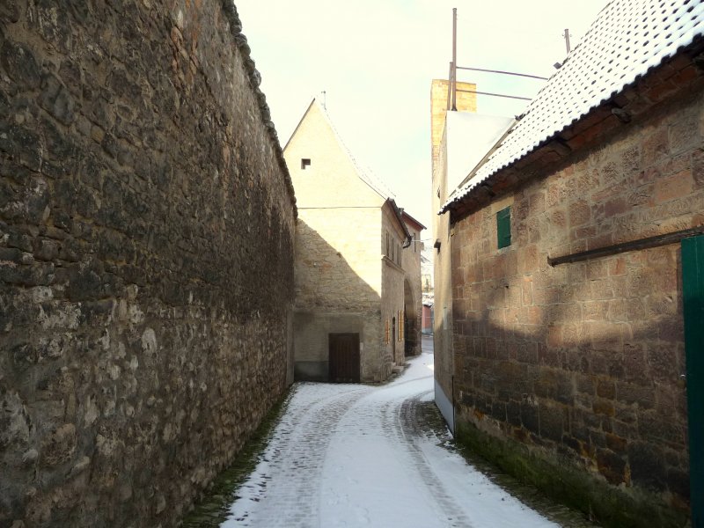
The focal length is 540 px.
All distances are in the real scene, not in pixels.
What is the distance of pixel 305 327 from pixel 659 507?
577 inches

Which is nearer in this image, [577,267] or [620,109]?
[620,109]

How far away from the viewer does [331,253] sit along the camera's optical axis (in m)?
18.8

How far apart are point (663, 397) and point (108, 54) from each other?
4.79 meters

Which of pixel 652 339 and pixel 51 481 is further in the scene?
pixel 652 339

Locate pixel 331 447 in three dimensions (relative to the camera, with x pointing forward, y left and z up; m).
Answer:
(7.99, 0.31, -2.73)

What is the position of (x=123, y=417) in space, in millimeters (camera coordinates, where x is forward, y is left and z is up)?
(3600, 1530, -1029)

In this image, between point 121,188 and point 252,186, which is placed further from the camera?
point 252,186

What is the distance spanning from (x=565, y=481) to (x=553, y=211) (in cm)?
286

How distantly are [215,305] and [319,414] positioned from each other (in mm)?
5510

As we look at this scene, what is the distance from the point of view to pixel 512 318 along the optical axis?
6.89 meters

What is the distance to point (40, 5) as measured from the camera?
8.41 feet

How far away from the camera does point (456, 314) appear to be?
8.71 meters

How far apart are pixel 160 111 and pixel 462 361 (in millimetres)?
5951

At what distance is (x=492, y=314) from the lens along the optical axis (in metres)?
7.48

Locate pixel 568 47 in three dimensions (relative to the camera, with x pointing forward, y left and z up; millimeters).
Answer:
(13234, -5344, 5344)

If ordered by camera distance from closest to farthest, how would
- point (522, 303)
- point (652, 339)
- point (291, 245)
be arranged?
1. point (652, 339)
2. point (522, 303)
3. point (291, 245)

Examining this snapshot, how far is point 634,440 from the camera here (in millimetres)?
4625

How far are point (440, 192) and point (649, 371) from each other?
8.26 meters

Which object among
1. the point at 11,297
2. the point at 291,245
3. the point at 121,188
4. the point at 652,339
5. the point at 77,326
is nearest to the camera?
the point at 11,297

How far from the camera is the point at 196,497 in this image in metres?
5.25

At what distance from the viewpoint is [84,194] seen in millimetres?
3023

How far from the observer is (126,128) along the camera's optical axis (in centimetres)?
365
